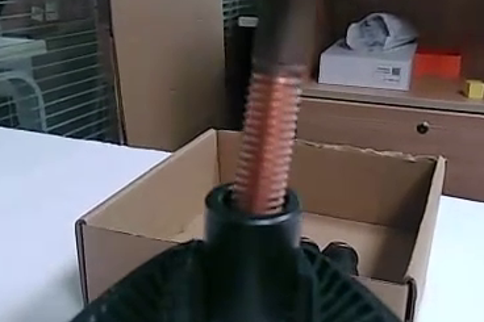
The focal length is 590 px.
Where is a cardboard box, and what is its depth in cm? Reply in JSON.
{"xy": [382, 70], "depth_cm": 120.6}
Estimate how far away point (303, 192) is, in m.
0.416
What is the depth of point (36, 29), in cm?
115.9
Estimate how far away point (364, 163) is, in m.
0.395
